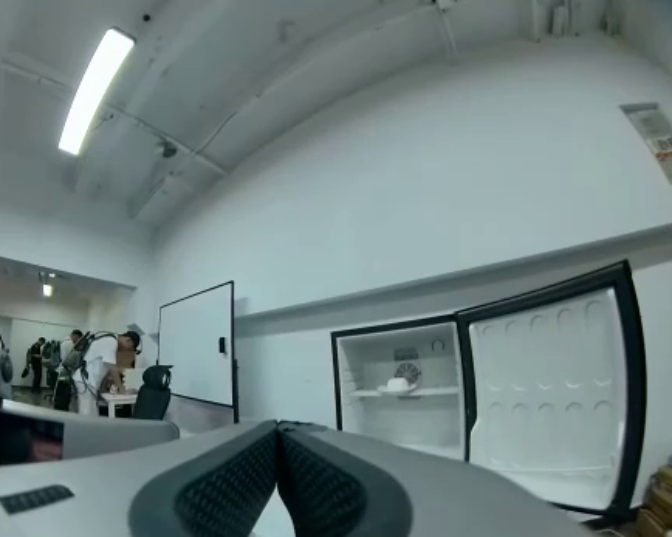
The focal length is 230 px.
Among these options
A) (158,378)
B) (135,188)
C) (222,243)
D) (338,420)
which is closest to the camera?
(338,420)

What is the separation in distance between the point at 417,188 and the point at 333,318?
0.909 metres

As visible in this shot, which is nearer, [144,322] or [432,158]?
[432,158]

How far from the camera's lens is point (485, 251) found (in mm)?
1108

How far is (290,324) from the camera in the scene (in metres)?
1.594

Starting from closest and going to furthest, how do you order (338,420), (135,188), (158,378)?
(338,420) → (158,378) → (135,188)

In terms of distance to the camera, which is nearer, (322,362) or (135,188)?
(322,362)

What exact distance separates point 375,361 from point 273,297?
891mm

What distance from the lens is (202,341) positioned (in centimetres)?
152.7

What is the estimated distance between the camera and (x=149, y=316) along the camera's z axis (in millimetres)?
2376

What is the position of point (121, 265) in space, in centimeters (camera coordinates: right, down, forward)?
(-276.3, -14.9, 226.8)

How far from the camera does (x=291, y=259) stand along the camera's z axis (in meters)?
1.569

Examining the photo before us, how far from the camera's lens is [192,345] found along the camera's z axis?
156.9cm

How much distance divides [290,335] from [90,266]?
2711 mm

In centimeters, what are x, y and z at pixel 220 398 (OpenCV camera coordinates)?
(-75.8, 88.4, 129.4)

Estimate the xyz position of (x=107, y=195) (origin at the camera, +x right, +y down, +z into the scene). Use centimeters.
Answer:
(-294.1, -114.0, 218.5)

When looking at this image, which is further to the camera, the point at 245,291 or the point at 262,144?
the point at 262,144

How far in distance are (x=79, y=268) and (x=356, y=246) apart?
3.127 m

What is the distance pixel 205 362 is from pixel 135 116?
7.608 ft

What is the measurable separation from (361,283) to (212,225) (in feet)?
5.486

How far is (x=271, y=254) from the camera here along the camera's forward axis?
1.664 meters

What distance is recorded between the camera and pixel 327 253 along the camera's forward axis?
146.6 cm

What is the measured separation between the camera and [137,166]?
2.011 meters
